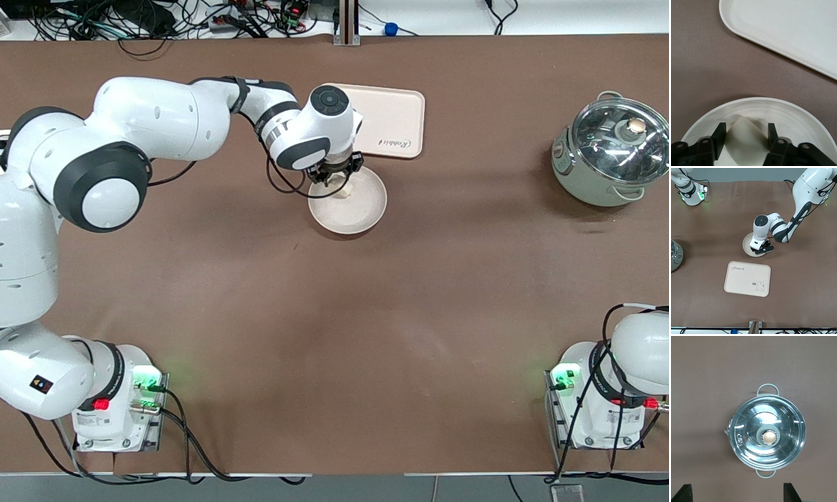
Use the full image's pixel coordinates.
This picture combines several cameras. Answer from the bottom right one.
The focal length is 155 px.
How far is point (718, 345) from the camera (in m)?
0.572
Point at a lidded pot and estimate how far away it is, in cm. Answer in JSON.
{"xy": [768, 436], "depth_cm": 43.6}
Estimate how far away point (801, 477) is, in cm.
64.8
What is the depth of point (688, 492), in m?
0.139
